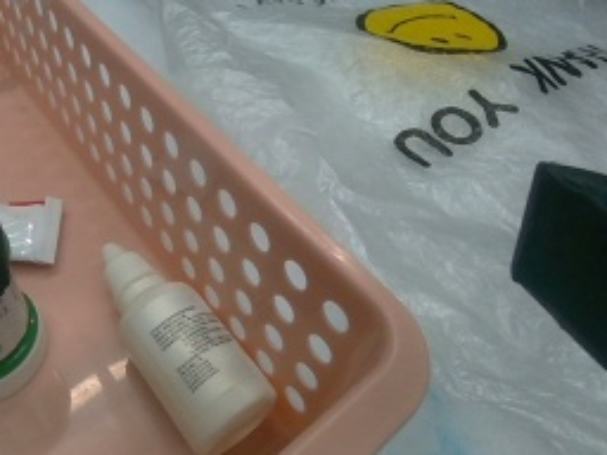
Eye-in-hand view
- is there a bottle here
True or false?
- true
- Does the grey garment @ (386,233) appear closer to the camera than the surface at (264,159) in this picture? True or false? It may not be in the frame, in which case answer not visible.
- not visible
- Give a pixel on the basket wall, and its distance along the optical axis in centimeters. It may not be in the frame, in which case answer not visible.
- (290,285), 14 cm
